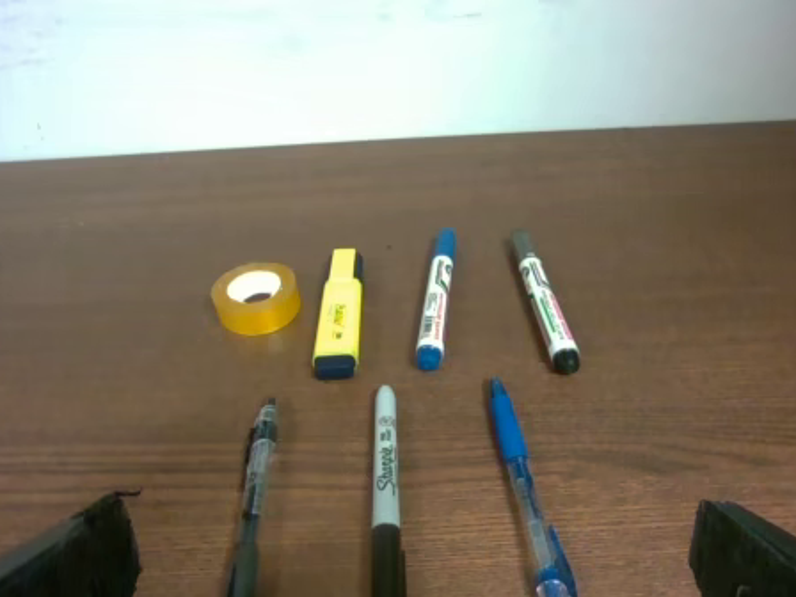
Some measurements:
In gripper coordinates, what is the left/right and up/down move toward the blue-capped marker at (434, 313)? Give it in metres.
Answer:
To center the blue-capped marker at (434, 313) on the tool axis, the gripper moves 0.01 metres right and 0.07 metres down.
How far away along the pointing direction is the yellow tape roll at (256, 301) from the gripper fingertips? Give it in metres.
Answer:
Something like 0.28 metres.
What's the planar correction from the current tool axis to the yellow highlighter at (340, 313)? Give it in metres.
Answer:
It's 0.05 metres left and 0.07 metres down in the gripper's frame.
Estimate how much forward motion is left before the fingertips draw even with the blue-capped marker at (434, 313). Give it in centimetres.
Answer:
About 25 centimetres.
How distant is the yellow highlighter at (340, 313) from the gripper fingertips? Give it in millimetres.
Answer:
Estimated at 270 millimetres.
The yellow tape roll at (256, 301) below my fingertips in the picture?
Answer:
No.
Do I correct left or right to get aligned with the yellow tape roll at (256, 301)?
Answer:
That's left.
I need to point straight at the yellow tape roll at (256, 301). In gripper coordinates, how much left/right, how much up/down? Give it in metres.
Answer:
To center the yellow tape roll at (256, 301) on the tool axis, the gripper moves 0.11 metres left and 0.08 metres down.
